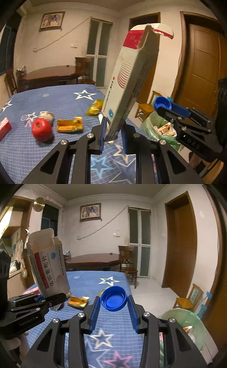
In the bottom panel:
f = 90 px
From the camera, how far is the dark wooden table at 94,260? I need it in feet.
4.1
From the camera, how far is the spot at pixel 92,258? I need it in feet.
4.8
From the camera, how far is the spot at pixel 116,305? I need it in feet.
0.4
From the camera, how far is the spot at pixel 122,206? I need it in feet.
5.7
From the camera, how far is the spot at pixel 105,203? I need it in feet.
5.5
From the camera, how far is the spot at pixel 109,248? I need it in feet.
7.1
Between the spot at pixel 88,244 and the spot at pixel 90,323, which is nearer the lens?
spot at pixel 90,323
